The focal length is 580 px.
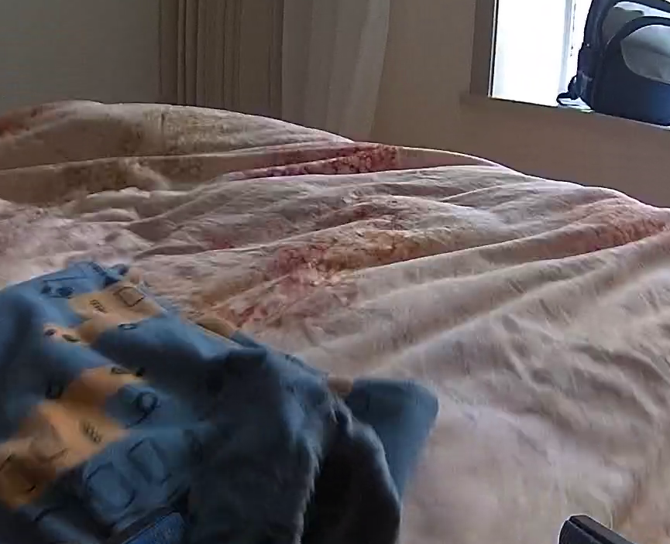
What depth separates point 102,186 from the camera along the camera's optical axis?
1.758ft

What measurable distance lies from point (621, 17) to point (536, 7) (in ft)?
1.34

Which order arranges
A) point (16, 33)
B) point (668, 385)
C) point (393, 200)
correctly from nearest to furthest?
point (668, 385) < point (393, 200) < point (16, 33)

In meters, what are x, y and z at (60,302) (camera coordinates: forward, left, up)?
(0.235, 0.121, -0.009)

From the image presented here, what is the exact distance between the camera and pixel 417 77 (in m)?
1.76

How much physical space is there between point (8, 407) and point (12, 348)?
30mm

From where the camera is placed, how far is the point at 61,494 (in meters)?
0.15

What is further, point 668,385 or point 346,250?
point 346,250

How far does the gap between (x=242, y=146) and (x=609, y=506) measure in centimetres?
50.9

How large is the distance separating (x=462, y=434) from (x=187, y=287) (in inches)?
7.37

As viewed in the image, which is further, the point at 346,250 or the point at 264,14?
the point at 264,14

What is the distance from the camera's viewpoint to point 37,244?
1.361 ft

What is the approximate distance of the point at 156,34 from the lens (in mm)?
2229

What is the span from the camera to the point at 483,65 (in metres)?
1.65

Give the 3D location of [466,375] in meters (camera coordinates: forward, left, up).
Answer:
(0.239, -0.056, -0.043)

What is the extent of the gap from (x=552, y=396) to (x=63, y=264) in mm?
324

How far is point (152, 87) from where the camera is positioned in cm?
229.1

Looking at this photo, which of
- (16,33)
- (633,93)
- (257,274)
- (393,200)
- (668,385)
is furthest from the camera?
(16,33)

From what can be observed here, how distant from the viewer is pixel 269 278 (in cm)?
33.4

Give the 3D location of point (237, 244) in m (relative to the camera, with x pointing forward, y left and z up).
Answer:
(0.397, 0.067, 0.020)

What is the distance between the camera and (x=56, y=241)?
16.36 inches

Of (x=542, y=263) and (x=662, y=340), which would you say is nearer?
(x=662, y=340)

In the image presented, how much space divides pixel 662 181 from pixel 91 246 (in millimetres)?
1461
